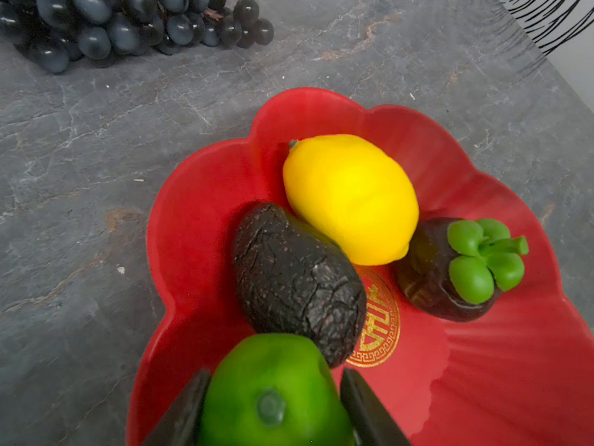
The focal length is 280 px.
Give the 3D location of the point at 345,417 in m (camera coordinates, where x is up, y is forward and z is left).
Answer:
(-0.052, 0.081, -0.013)

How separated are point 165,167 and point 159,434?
0.490 feet

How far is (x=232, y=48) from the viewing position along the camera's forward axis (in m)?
0.24

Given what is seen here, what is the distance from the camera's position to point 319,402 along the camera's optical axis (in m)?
0.08

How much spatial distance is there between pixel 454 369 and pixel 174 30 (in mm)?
284

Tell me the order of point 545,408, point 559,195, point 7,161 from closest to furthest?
point 7,161 → point 545,408 → point 559,195

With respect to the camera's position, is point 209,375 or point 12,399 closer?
point 209,375

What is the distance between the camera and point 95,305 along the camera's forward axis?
0.14 metres

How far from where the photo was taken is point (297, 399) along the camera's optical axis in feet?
0.25

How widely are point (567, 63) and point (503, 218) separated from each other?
0.49m

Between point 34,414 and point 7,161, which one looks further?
point 7,161

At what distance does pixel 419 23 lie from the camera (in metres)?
0.37

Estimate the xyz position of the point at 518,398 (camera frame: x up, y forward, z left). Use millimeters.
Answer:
(-96, 176, -130)

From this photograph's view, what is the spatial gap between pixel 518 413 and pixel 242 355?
0.18 m

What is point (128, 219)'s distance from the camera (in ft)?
0.52

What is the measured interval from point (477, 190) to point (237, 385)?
0.20 meters

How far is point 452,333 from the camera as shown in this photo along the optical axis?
7.98 inches

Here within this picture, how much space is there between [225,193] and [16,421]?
0.426 feet

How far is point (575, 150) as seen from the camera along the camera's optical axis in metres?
0.38

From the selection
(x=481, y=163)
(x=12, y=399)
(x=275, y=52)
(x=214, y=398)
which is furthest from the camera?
(x=481, y=163)

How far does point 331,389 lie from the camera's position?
8.4 centimetres

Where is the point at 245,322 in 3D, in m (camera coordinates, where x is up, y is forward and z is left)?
(-0.049, 0.147, 0.028)

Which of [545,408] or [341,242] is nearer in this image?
[341,242]
